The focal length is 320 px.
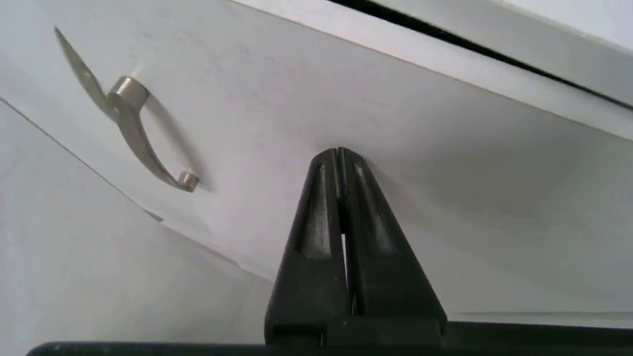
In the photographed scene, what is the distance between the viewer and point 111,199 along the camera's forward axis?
0.942 meters

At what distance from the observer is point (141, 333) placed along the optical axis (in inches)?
31.25

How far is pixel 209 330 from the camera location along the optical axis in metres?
0.808

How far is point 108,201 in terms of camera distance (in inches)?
37.01

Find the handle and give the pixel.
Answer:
(138, 129)
